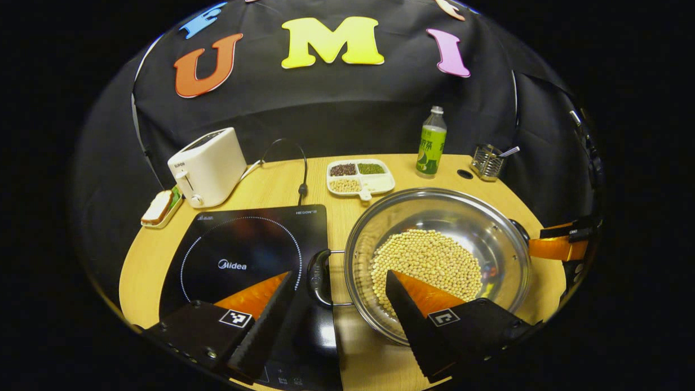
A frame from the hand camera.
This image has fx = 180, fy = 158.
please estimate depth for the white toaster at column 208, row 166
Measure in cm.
29.8

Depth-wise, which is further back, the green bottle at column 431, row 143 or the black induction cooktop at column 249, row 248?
green bottle

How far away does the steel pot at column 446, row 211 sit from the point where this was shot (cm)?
25.8

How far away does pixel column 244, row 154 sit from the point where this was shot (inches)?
21.8

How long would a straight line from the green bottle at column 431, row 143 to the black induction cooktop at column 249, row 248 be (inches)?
16.1

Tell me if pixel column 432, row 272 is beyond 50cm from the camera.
No.

